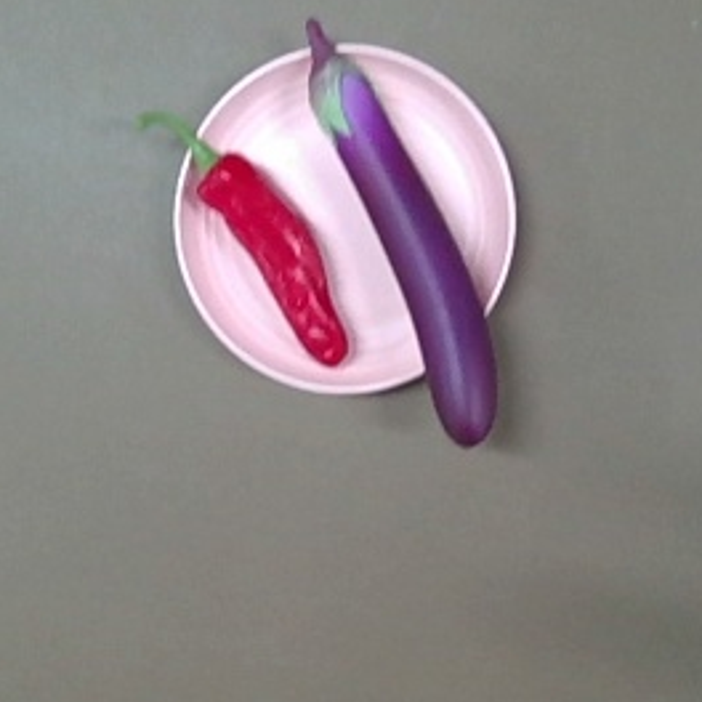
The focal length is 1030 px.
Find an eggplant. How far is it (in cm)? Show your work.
Position in the image: (429, 269)
Endpoints: (329, 38), (489, 430)
Span in pixels = sqrt((489 - 329)^2 + (430 - 38)^2) = 423 px
Actual span: about 23.9 cm
Distance from the camera = focal length * actual span / span in pixels = 1030 * 23.9 / 423 = 58.2 cm
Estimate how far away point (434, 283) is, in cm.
56.1
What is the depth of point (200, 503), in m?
0.646
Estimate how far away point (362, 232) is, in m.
0.613
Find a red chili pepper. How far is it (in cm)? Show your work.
Position in the image: (235, 190)
Endpoints: (184, 121), (346, 342)
Span in pixels = sqrt((346 - 184)^2 + (342 - 121)^2) = 274 px
Actual span: about 16.1 cm
Distance from the camera = focal length * actual span / span in pixels = 1030 * 16.1 / 274 = 60.5 cm
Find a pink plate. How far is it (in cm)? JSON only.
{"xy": [264, 123], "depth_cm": 60.7}
